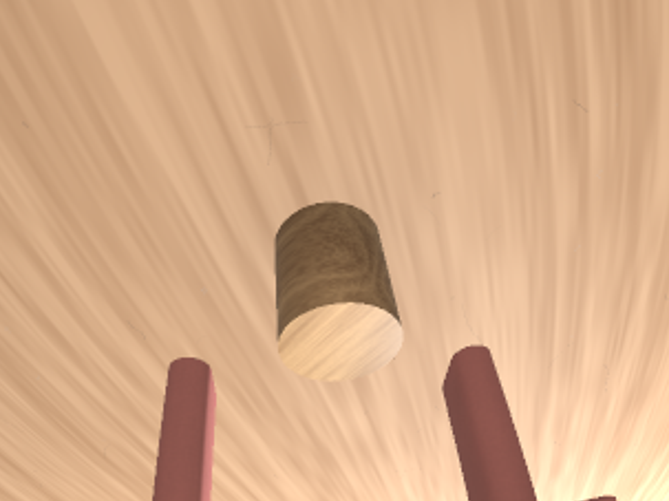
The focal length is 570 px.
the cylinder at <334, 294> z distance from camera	0.11 metres
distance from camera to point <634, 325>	0.18 metres
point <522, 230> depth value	0.14 metres
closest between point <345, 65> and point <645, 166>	Point <345, 65>
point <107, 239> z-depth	0.13 metres
